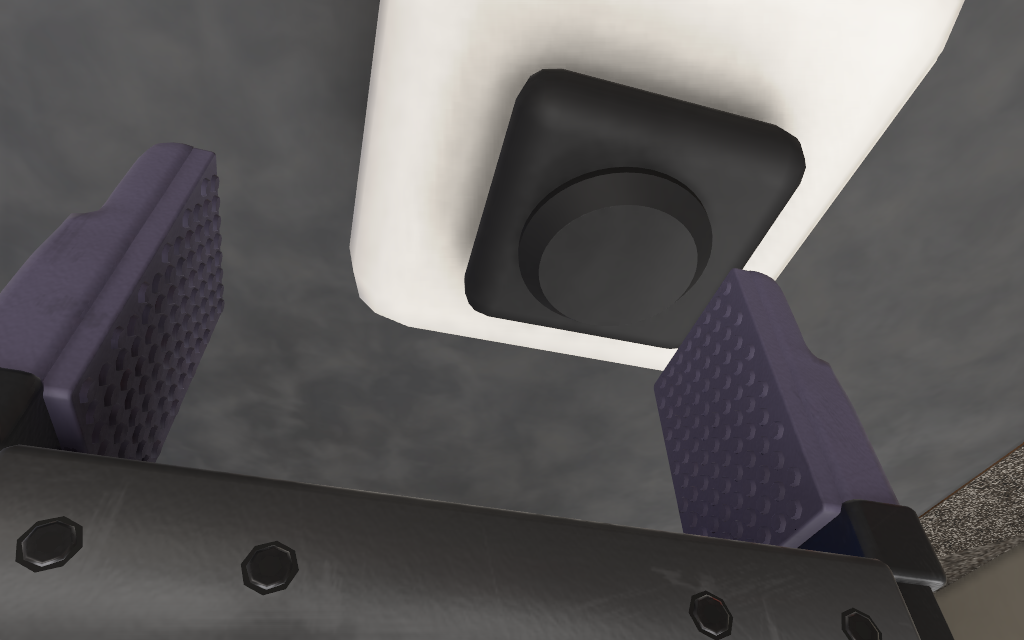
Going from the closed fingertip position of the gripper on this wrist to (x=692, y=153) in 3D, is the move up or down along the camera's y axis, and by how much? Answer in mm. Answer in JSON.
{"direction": "up", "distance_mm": 40}

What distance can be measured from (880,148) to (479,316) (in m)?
0.26

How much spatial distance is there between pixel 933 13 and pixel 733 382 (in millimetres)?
149

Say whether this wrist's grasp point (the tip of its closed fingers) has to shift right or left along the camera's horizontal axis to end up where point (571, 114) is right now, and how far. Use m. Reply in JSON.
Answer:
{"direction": "right", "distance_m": 0.024}

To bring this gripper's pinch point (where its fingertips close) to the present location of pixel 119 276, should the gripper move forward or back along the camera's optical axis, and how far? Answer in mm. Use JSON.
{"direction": "back", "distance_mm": 46}

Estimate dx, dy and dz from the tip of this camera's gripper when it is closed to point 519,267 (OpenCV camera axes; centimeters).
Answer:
(1.1, -1.0, 7.7)

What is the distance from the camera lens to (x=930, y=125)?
0.35m

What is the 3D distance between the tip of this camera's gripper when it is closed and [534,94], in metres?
0.07

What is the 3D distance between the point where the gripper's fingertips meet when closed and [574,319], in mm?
88

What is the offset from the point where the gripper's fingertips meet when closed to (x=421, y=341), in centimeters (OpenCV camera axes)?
(-5.6, 2.2, 33.7)

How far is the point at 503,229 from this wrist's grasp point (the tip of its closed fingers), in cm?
7.5

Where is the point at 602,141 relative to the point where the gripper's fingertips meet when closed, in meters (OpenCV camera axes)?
(0.033, -0.043, 0.049)

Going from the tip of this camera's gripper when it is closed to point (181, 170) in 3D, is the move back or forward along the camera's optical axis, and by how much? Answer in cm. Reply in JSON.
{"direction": "back", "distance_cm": 2.8}

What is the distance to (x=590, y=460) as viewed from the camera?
1.897 ft

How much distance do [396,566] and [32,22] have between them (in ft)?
1.20

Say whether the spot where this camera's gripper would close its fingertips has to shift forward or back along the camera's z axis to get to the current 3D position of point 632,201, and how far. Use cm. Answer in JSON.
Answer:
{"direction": "forward", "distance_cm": 5.2}

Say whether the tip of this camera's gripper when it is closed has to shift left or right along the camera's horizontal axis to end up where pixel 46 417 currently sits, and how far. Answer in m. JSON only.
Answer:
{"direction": "left", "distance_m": 0.044}

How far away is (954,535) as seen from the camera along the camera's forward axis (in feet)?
7.59

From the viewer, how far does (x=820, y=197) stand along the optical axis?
23.4cm

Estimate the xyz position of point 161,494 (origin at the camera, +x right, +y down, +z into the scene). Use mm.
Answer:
(-32, 16, 60)
